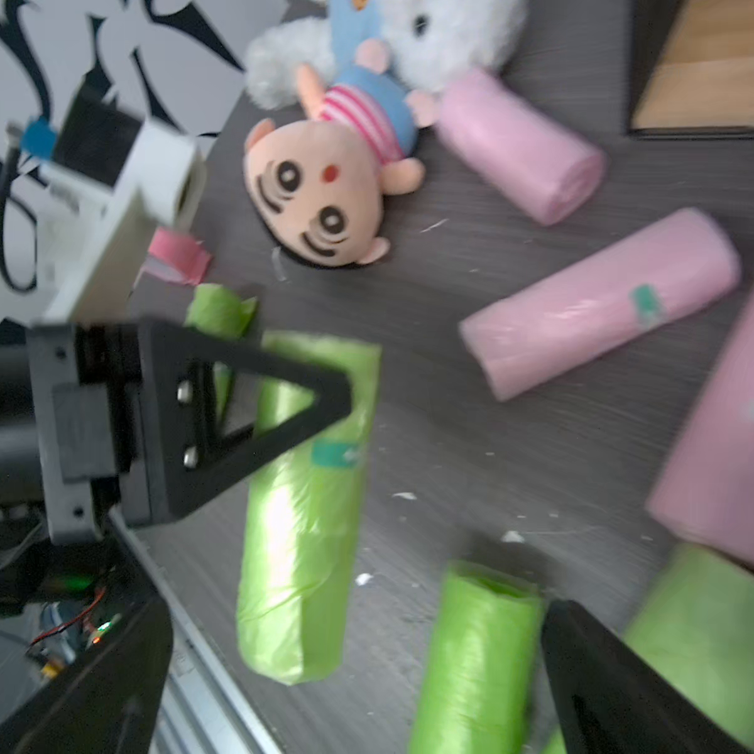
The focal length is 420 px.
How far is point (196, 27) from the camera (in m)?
0.623
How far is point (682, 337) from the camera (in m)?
0.241
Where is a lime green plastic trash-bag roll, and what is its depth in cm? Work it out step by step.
Pixel: (308, 488)
Edges: (249, 504), (359, 515)
Size in the image = √((359 - 249)² + (515 - 504)²) = 111 px
True size ≈ 5.0 cm
Distance = focal length · true size / size in the image = 420 · 5.0 / 111 = 18.9 cm
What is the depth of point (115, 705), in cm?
8.0
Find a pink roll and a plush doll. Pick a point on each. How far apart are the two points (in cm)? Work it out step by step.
Pink roll: pixel (660, 273), depth ≈ 21.6 cm
Plush doll: pixel (321, 166), depth ≈ 32.7 cm
Gap in the image plane ≈ 21.2 cm
Depth gap = 32.7 - 21.6 = 11.1 cm
Distance = √(gap in the image plane² + depth gap²) = √(21.2² + 11.1²) = 23.9 cm
